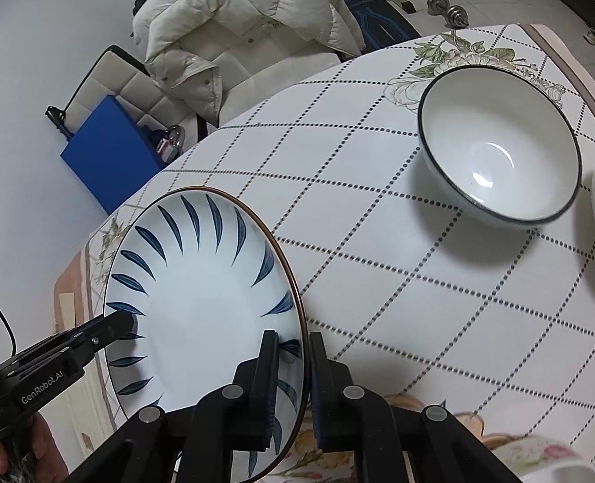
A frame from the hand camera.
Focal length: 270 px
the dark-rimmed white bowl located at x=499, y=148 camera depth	16.3cm
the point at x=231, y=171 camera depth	27.5cm
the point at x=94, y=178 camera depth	74.3cm
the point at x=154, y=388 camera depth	15.7cm
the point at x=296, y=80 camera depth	65.9cm
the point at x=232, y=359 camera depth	14.2cm
